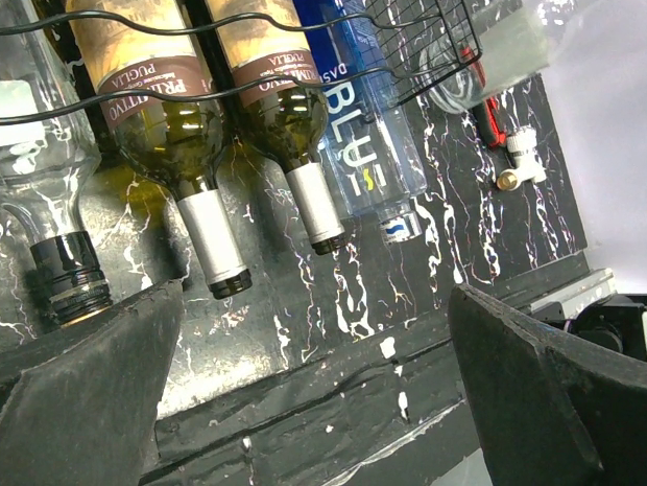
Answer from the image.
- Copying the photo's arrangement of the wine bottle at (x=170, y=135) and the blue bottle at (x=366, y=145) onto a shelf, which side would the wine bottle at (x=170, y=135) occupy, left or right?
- left
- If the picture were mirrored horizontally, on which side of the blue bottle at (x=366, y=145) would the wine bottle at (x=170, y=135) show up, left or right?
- right
